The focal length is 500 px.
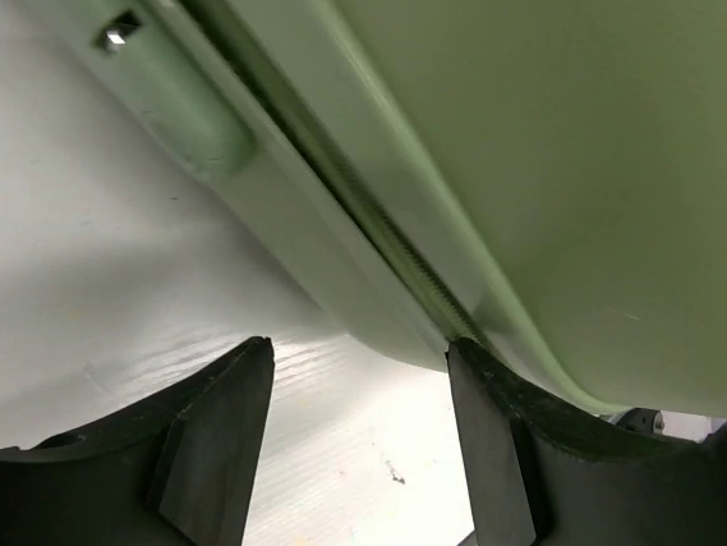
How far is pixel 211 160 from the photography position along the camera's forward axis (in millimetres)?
135

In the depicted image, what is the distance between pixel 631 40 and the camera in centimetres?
7.3

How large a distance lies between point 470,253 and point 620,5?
0.06 metres

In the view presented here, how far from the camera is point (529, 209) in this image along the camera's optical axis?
10.4 cm

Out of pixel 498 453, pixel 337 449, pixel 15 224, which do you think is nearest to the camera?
pixel 498 453

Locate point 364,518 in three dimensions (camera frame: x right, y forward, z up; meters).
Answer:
(0.000, 0.275, -0.138)

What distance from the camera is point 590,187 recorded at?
93mm

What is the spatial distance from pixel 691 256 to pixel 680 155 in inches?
0.85

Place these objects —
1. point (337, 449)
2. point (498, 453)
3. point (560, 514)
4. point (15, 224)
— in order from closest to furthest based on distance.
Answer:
point (560, 514) → point (498, 453) → point (15, 224) → point (337, 449)

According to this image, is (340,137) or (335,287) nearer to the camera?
(340,137)

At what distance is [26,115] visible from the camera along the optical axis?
7.08 inches

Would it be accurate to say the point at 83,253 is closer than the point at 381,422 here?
Yes

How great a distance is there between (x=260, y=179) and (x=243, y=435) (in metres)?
0.08

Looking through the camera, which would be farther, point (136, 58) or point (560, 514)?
point (136, 58)

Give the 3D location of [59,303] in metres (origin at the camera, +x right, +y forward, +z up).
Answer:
(-0.111, 0.183, -0.011)

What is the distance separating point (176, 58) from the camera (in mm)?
125

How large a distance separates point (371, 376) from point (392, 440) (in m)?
0.04

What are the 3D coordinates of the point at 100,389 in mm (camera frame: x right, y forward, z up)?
(-101, 190, -44)

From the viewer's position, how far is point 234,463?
0.11m

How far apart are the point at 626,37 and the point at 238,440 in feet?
0.35

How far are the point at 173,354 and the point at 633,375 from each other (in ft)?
0.56

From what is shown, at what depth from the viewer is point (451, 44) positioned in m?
0.09

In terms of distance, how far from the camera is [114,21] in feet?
0.40
